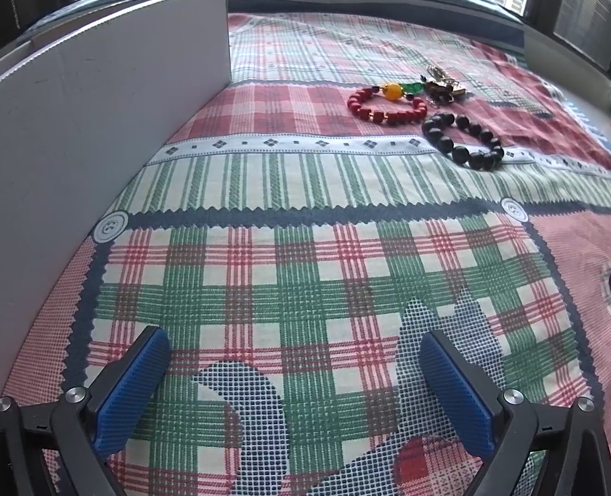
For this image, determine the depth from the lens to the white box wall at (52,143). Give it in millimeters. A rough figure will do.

around 93 millimeters

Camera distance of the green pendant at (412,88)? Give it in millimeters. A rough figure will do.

around 252 millimeters

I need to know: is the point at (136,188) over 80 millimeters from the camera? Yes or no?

yes

